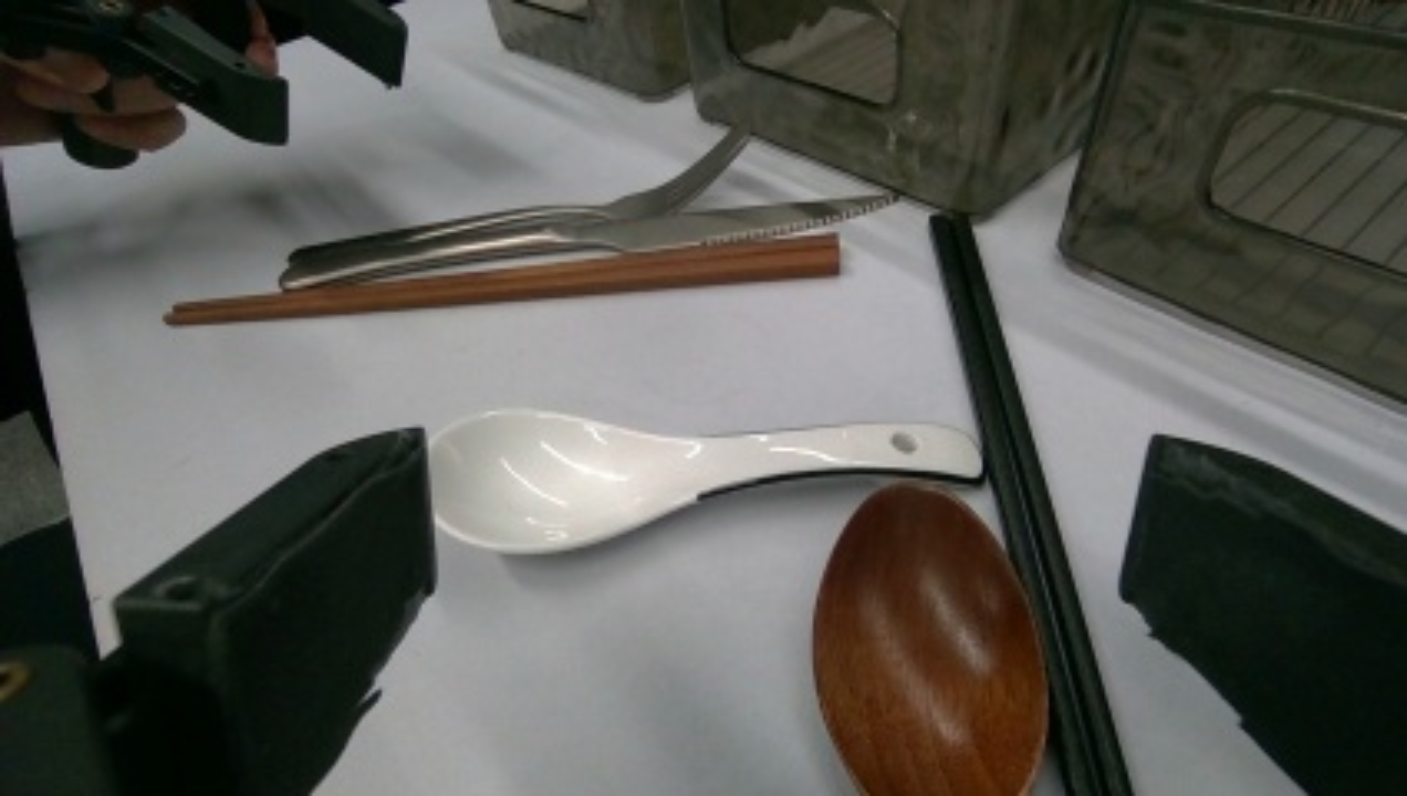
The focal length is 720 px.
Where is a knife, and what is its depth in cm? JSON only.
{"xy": [705, 227], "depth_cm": 25.8}
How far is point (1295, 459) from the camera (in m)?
0.16
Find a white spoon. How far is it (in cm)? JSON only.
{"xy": [549, 482], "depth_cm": 17.4}
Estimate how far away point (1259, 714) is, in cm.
7.4
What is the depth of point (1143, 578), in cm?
8.5
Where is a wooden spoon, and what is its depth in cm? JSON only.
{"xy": [924, 648], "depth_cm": 13.9}
